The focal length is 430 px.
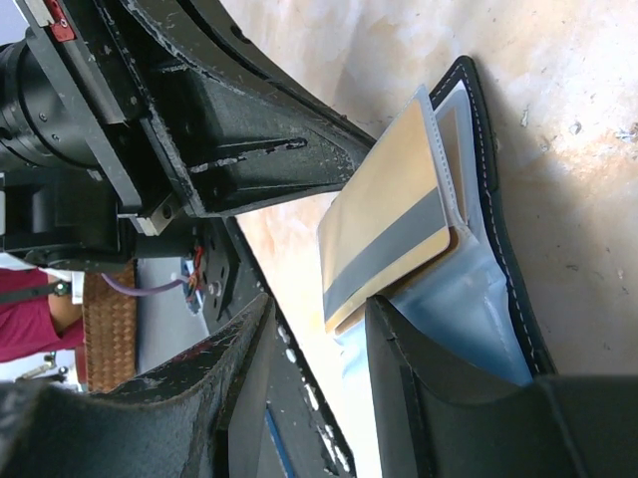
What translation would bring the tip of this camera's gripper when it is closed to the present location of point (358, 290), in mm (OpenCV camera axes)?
(13, -4, 0)

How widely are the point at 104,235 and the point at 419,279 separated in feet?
0.968

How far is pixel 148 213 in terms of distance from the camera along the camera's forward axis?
0.173 meters

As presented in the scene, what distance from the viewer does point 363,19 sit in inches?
7.82

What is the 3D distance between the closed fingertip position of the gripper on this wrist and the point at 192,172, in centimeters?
7.6

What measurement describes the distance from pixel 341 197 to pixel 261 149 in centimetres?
3.8

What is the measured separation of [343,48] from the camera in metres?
0.213

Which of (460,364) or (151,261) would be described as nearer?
(460,364)

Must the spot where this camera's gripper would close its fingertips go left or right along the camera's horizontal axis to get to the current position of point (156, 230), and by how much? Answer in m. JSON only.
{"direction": "left", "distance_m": 0.066}

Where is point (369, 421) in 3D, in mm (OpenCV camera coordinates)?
(24, 88, 205)

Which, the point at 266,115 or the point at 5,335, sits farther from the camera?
the point at 5,335

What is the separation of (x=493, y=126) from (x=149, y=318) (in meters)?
0.657

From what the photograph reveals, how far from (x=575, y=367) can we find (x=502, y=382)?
0.201 ft

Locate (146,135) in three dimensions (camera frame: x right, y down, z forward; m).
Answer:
(-0.070, -0.042, 0.178)

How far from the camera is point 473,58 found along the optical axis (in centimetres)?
14.6

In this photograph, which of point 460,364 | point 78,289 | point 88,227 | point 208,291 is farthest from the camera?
point 78,289

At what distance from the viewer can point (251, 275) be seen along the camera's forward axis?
326mm

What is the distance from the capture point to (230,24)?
0.171 metres

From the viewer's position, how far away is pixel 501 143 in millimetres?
137

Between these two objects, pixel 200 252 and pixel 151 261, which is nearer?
pixel 200 252

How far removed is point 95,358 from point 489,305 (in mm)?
786

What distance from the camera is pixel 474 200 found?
12.2 centimetres

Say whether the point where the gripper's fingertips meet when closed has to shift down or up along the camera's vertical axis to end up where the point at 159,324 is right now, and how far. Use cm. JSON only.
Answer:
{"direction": "down", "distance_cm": 9.8}

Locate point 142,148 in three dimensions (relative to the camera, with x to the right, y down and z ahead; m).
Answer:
(-0.072, -0.037, 0.177)

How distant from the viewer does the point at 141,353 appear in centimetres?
75.9

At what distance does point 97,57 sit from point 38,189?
0.234m

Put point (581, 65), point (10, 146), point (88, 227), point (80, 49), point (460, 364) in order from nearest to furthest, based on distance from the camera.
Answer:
1. point (460, 364)
2. point (581, 65)
3. point (80, 49)
4. point (10, 146)
5. point (88, 227)
